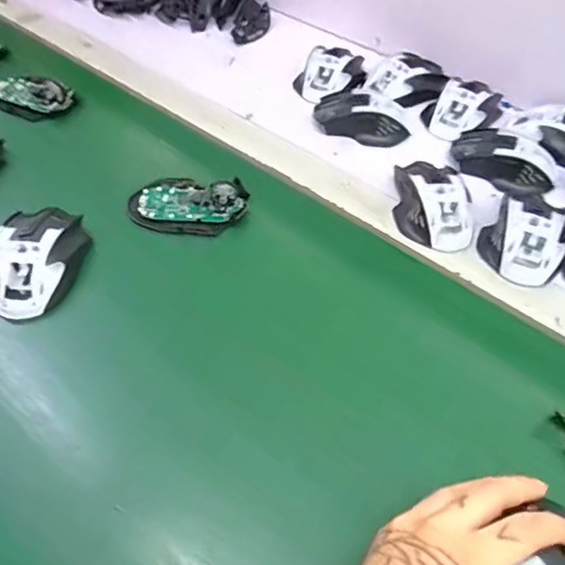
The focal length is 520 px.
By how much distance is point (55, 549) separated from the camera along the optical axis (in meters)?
0.572

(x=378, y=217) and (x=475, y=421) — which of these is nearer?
(x=378, y=217)

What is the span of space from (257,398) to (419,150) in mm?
376

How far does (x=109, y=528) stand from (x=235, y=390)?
0.217 metres

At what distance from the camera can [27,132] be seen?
0.712m

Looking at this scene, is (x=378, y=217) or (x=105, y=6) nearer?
(x=378, y=217)

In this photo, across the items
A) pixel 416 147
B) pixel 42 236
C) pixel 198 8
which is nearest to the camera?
pixel 42 236

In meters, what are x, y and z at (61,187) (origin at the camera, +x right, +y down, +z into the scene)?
(-0.339, -0.146, 0.793)

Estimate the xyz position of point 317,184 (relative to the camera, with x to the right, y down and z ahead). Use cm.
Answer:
(3.6, -10.1, 53.2)

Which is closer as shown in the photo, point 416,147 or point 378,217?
point 378,217

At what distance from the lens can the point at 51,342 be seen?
1.859ft

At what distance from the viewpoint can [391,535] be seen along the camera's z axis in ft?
0.952

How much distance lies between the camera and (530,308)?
0.435 metres

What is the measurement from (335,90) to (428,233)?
0.834 feet

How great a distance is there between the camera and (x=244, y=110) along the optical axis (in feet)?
2.036

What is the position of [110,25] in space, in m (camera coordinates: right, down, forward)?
(-0.252, -0.376, 0.758)

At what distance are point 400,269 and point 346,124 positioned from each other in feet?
0.751

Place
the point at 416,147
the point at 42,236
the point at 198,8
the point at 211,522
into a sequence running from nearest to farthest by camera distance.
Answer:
the point at 42,236, the point at 416,147, the point at 211,522, the point at 198,8

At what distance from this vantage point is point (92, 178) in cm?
81.6

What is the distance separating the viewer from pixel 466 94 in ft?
1.964

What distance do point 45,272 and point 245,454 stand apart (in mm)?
374

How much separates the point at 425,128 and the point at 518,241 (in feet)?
0.688

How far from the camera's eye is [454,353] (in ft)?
2.284
